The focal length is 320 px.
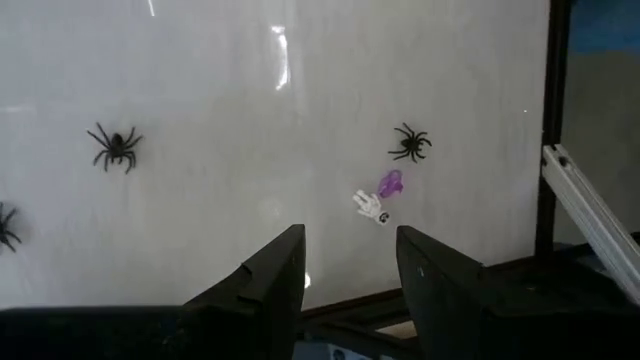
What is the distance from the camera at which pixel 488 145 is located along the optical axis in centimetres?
27.4

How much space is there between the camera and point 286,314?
0.07 metres

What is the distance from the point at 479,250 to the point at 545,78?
0.523 ft

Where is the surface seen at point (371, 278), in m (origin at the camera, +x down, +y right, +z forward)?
(0.081, 0.041, 0.274)

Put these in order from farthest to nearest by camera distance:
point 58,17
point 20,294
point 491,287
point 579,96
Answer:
point 579,96, point 20,294, point 58,17, point 491,287

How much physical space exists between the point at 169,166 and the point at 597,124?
37.1 cm

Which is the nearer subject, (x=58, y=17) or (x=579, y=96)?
(x=58, y=17)

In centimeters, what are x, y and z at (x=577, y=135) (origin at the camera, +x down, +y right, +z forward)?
(-4.4, 23.5, 29.6)

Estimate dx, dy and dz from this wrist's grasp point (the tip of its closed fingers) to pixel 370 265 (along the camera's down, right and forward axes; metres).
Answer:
(0.050, 0.030, 0.162)

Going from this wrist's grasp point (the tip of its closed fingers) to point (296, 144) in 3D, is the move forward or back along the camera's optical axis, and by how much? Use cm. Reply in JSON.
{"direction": "forward", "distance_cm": 12.6}

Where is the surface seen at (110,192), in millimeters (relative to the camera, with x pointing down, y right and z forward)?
(6, -141, 214)

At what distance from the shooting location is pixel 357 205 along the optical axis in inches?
10.15

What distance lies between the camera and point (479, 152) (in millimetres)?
273

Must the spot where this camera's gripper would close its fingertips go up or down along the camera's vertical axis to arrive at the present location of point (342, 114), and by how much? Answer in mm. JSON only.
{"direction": "up", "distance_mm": 69}

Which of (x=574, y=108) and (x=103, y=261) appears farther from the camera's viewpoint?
(x=574, y=108)

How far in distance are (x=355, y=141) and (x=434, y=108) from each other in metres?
0.07

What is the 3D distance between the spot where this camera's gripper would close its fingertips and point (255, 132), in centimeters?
14.2

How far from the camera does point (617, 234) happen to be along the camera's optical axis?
9.78 inches

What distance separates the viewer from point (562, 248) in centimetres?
31.1

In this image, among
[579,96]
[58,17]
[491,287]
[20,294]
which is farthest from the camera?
[579,96]

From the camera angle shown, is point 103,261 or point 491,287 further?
point 103,261

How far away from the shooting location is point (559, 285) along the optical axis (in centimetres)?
27.5

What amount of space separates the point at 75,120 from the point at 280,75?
132mm

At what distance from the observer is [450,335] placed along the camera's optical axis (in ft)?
0.23

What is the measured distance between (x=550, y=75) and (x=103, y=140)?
1.142 ft

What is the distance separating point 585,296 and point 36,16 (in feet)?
1.39

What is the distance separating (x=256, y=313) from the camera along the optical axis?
0.179ft
